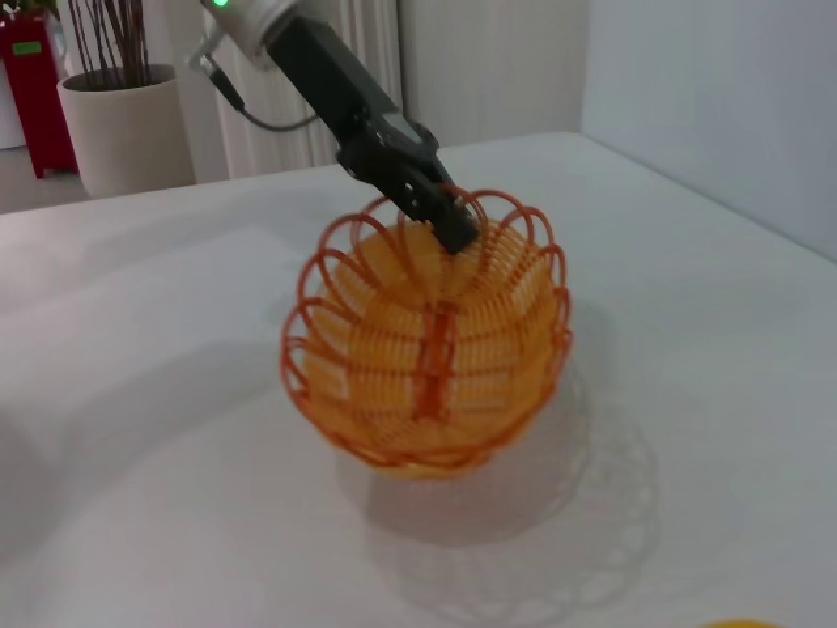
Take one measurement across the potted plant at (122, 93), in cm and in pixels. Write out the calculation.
Actual size ≈ 27.7 cm
Opposite edges: (61, 105), (175, 83)
Size in the image = sqrt((175 - 61)^2 + (105 - 83)^2) = 116 px
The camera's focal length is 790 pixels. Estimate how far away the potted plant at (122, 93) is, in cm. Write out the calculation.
Distance = focal length * actual size / size in the image = 790 * 27.7 / 116 = 188.6 cm
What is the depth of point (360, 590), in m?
0.308
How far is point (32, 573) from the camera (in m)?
0.324
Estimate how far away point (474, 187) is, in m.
0.700
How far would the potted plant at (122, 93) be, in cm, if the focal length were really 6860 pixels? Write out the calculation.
Distance = focal length * actual size / size in the image = 6860 * 27.7 / 116 = 1638.1 cm
